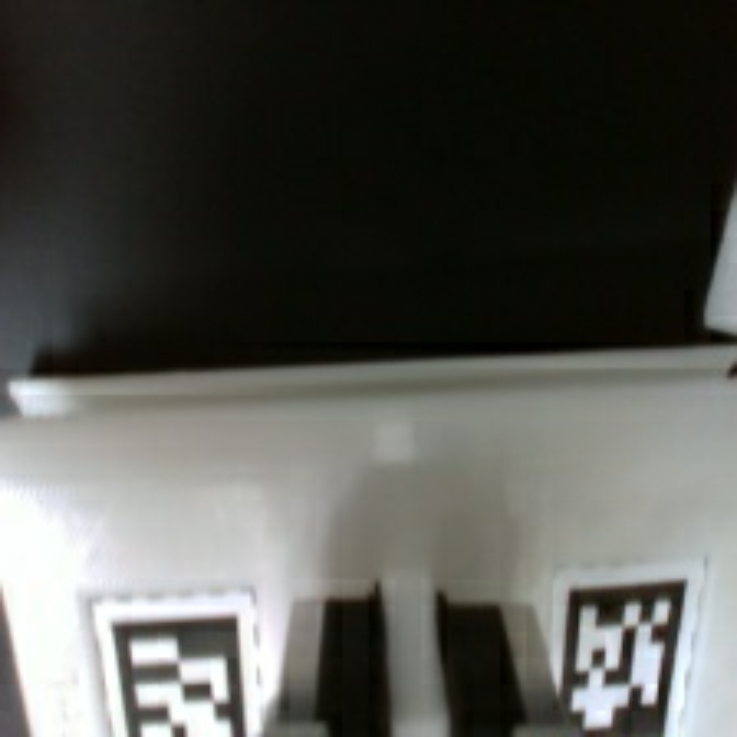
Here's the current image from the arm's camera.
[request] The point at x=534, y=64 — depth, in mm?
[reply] approximately 81 millimeters
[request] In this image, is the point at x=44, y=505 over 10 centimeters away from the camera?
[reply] no
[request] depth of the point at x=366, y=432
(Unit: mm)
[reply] approximately 71 millimeters
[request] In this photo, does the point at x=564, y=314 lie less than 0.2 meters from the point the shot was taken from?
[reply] yes
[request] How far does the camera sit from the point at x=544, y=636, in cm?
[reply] approximately 7.9 centimeters
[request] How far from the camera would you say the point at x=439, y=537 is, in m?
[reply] approximately 0.075 meters
